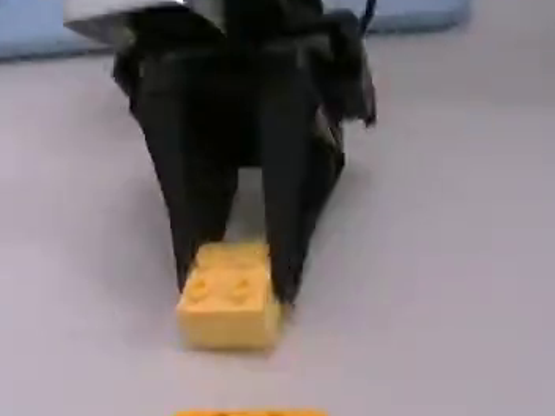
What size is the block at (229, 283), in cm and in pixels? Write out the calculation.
Real span ≈ 4.1 cm
Edge pixels: (229, 243), (229, 349)
Span in the image = 349 − 243 = 106 px
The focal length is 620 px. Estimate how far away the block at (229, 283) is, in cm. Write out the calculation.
Distance = focal length × real span ÷ span in the image = 620 × 4.1 ÷ 106 = 24.0 cm
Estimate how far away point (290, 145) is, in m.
0.225
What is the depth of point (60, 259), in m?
0.281
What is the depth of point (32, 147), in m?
0.354
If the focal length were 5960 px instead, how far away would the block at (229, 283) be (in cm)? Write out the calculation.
Distance = focal length × real span ÷ span in the image = 5960 × 4.1 ÷ 106 = 230.5 cm
